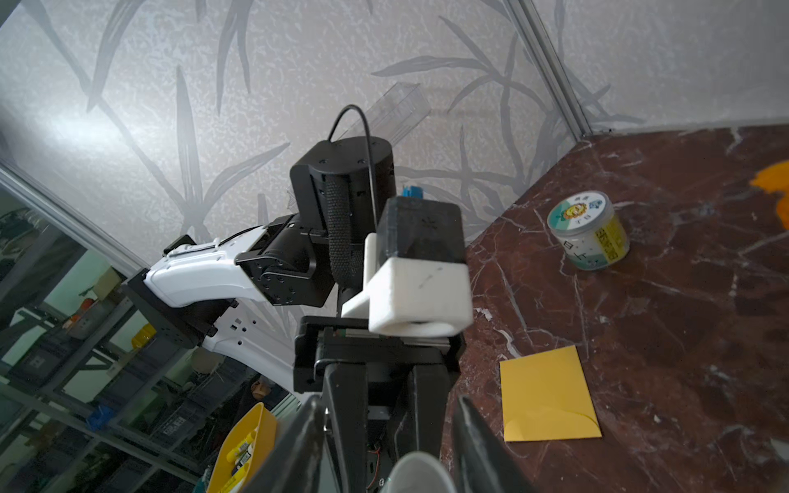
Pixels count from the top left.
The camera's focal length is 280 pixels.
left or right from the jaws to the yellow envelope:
Right
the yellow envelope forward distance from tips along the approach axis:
177 mm
